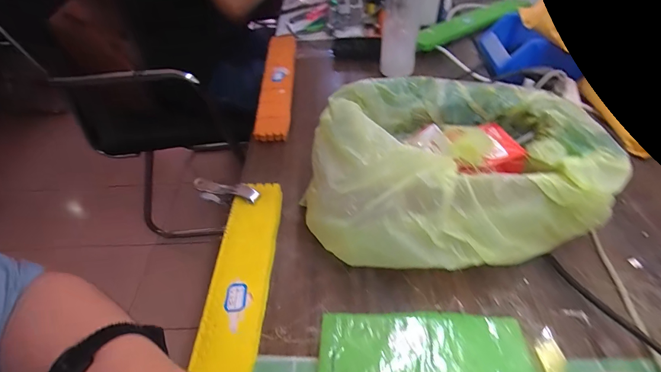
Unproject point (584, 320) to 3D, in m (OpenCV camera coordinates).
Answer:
(0.241, 0.127, 0.321)

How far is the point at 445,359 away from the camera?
0.292m

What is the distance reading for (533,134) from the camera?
36.8 cm

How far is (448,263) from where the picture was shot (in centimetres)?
31.9

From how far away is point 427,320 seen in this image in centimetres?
31.3

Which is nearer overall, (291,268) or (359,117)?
(359,117)

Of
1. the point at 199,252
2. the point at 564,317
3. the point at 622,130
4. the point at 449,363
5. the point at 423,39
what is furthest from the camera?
the point at 199,252

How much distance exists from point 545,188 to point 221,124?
842 mm

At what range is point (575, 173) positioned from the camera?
0.287 meters

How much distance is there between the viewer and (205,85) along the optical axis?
83.7 cm

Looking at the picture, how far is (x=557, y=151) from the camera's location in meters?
0.319

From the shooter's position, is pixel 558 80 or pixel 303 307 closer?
pixel 303 307

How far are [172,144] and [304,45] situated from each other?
1.640 feet

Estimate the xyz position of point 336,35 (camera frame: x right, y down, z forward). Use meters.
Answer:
(0.013, -0.326, 0.732)

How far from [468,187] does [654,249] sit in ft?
0.801

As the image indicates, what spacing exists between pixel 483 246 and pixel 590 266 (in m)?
0.139

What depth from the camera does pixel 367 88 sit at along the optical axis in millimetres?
375

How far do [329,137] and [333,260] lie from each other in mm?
133

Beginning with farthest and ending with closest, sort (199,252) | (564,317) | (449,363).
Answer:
1. (199,252)
2. (564,317)
3. (449,363)

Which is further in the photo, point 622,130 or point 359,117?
point 622,130

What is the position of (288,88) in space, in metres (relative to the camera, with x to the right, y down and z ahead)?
(-0.074, -0.169, 0.589)

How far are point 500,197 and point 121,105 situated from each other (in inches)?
36.31

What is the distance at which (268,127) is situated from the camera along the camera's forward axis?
54.7 cm
